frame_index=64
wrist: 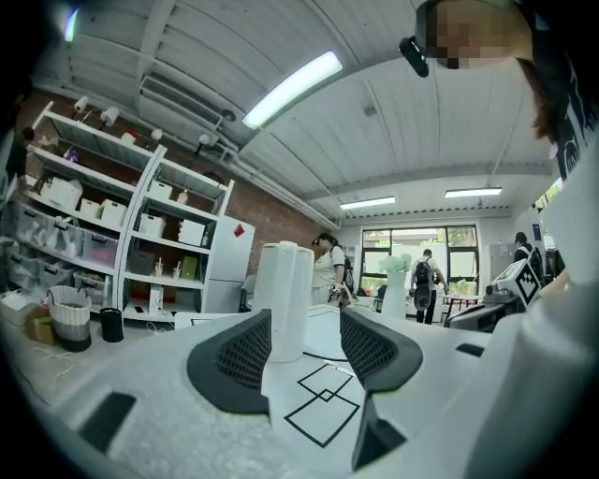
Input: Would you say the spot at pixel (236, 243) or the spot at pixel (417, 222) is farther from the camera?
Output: The spot at pixel (417, 222).
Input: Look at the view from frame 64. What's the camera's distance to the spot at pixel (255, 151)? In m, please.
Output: 2.19 m.
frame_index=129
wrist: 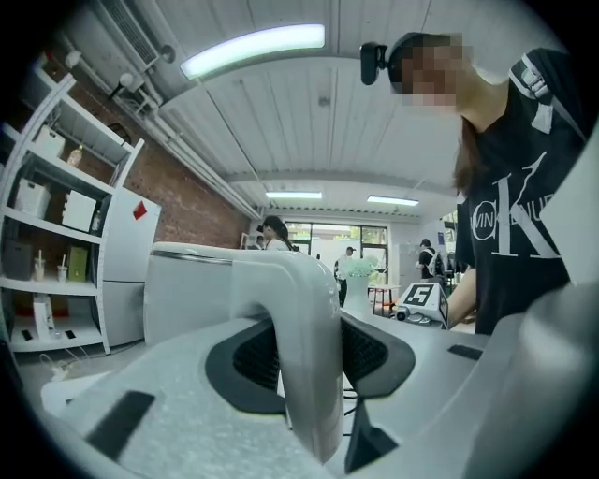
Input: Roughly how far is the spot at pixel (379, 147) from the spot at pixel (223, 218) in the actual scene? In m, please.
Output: 3.37 m.
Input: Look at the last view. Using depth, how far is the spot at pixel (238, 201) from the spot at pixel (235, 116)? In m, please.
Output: 1.99 m.
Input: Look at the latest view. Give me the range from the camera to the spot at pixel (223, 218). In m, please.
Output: 3.01 m.
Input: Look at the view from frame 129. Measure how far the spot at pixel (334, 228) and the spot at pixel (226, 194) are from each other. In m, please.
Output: 3.17 m.
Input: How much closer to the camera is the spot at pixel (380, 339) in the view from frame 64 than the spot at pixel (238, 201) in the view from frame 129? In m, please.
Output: 3.09 m.
